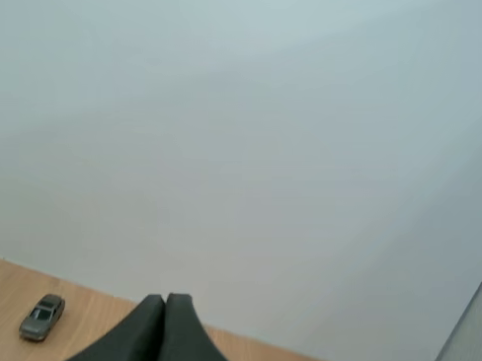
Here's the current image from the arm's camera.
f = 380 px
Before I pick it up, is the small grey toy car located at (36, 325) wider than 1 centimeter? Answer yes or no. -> Yes.
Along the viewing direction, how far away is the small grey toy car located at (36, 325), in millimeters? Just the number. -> 369
